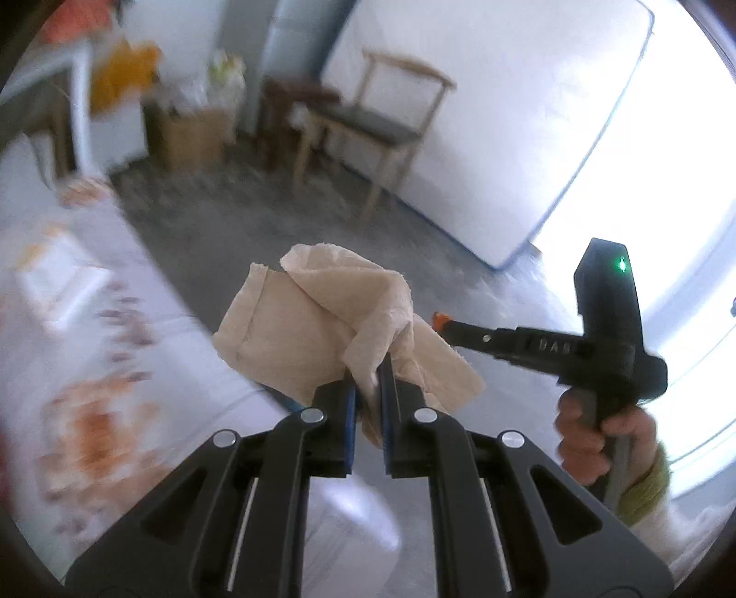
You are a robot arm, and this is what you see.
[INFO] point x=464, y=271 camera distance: 121.2cm.
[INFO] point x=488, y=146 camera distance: 105.8cm.
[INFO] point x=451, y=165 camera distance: 118.2cm.
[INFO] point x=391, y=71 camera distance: 107.0cm.
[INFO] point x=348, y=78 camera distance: 122.5cm.
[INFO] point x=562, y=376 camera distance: 13.1cm.
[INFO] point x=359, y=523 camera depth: 14.2cm.
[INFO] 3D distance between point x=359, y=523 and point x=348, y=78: 171.6cm.
